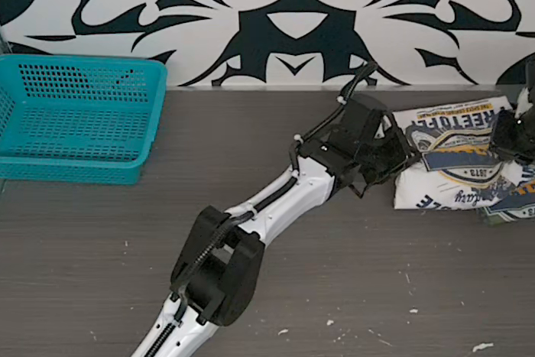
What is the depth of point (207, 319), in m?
0.695
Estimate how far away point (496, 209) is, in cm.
99.3
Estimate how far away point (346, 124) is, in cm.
87.5
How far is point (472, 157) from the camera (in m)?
1.025
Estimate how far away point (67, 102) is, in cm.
119.1
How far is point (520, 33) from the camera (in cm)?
118.2
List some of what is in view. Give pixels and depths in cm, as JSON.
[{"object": "teal plastic basket", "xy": [65, 118], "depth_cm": 118.4}]
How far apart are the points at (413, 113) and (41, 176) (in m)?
0.738
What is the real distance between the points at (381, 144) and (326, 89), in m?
0.355
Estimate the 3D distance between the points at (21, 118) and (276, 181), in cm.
65.5
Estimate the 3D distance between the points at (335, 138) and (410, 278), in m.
0.277
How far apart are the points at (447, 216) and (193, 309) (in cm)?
52.3
